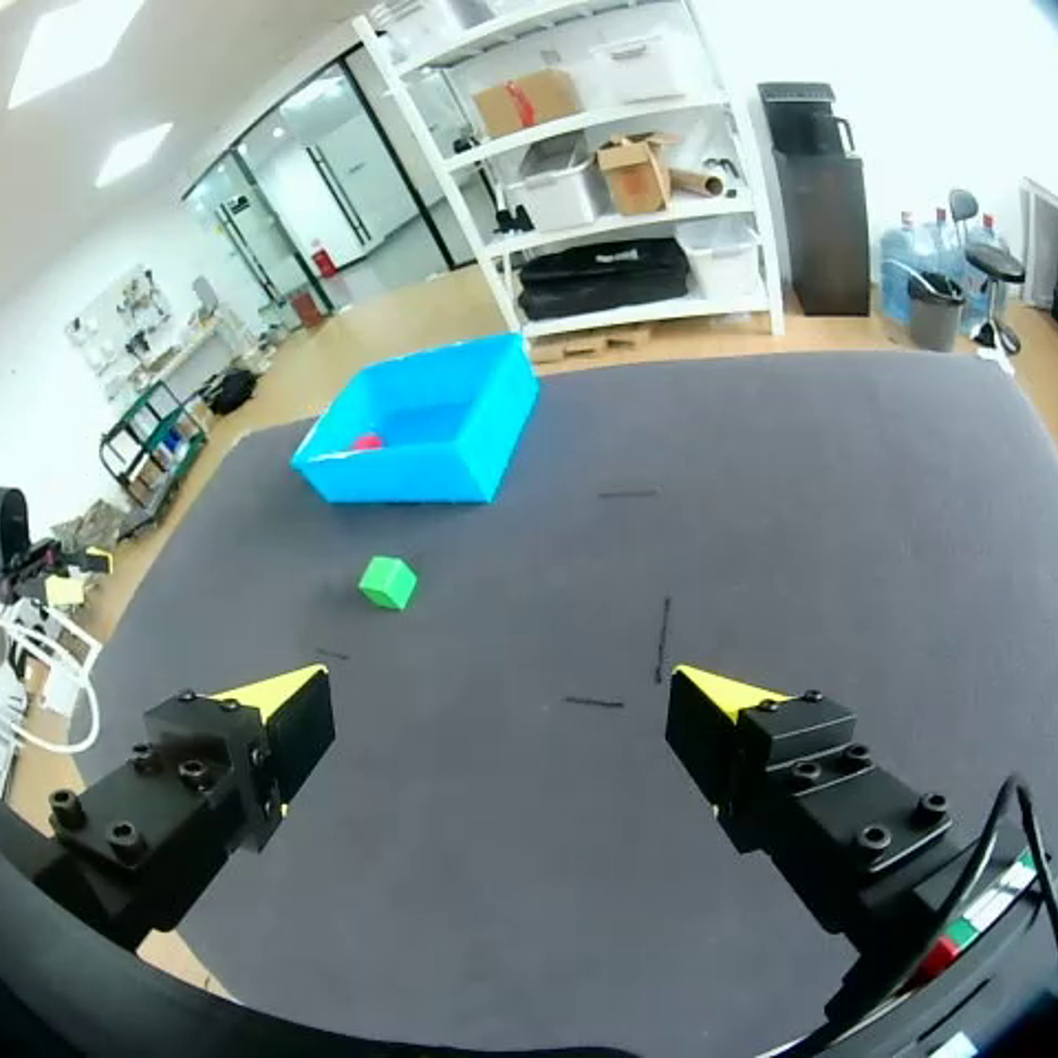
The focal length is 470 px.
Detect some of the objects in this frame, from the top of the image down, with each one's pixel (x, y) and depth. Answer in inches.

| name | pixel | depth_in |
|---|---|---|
| cardboard box | [635, 175] | 47.6 |
| white metal shelf | [684, 206] | 49.4 |
| black bag | [600, 276] | 67.4 |
| white metal shelf | [693, 305] | 62.8 |
| black bag | [234, 386] | 141.6 |
| blue plastic bin | [444, 424] | 20.3 |
| green cube | [389, 583] | 13.8 |

